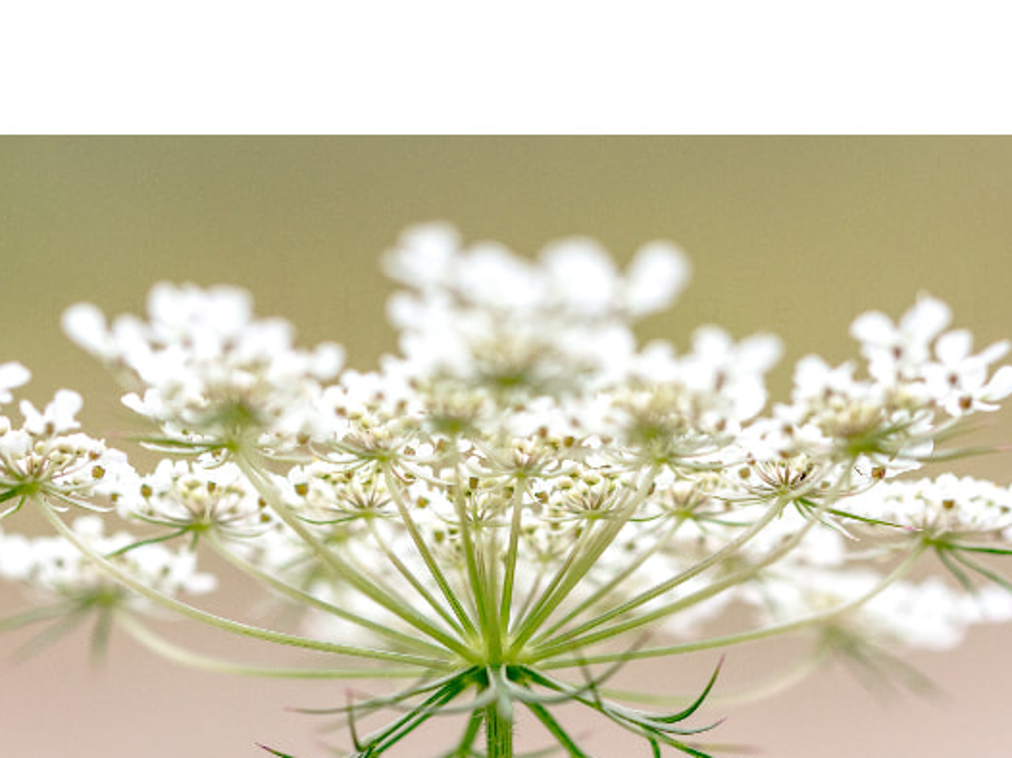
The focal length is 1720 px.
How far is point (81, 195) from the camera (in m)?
0.15
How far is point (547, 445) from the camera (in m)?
0.10
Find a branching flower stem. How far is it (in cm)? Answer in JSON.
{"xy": [216, 620], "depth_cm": 10.6}
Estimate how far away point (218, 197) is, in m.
0.15
